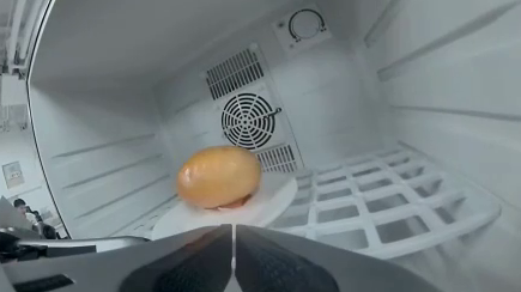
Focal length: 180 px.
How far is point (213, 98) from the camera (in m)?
0.275
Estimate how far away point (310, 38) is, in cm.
20.4
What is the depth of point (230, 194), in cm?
16.1
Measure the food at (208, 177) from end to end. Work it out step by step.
True span ~ 8.0 cm
Endpoints: (177, 177), (260, 177)
Apparent span = 260 - 177 = 83 px
